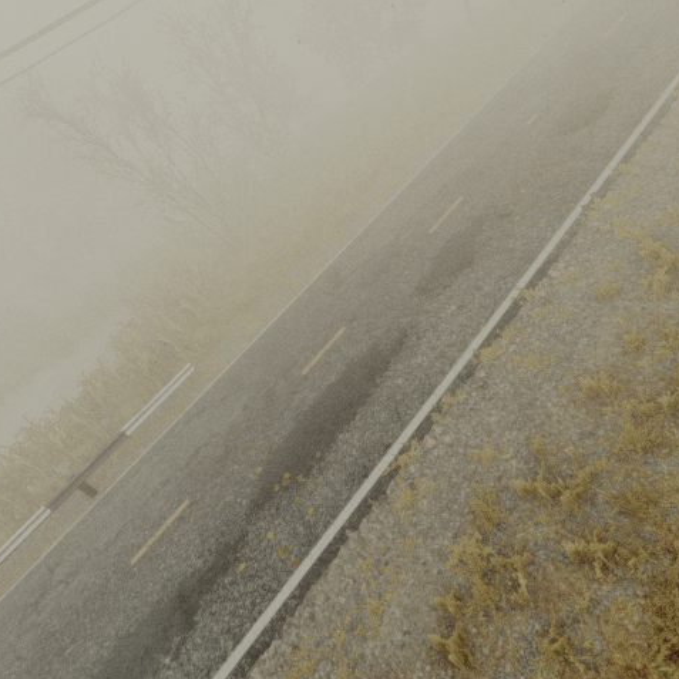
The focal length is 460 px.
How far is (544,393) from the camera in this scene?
7116 millimetres

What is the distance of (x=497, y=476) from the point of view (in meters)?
6.69

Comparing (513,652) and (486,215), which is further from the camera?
(486,215)

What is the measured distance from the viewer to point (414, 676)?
5.68 m

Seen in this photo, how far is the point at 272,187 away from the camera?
1112 inches

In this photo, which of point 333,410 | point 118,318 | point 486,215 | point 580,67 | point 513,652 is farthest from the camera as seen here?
point 118,318

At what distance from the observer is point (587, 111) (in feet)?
38.5

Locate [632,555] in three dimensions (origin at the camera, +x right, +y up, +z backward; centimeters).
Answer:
(322, -234, -522)

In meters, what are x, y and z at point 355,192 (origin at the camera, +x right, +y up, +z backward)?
(0.68, 6.24, -18.62)

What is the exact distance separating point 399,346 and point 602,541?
4985 millimetres

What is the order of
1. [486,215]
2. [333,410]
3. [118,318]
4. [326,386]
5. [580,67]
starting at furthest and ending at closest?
1. [118,318]
2. [580,67]
3. [486,215]
4. [326,386]
5. [333,410]

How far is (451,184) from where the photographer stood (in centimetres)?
1335

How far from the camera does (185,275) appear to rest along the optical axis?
1965 centimetres

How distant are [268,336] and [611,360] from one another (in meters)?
9.10

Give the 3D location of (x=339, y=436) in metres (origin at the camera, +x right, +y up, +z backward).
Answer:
(0.01, -1.77, -8.79)

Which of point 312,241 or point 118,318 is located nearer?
point 312,241

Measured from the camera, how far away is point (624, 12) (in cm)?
1500

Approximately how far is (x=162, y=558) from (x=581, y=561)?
24.4 ft

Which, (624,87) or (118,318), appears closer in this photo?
(624,87)

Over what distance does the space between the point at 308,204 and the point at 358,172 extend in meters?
2.75

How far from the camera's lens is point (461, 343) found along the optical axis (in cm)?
864
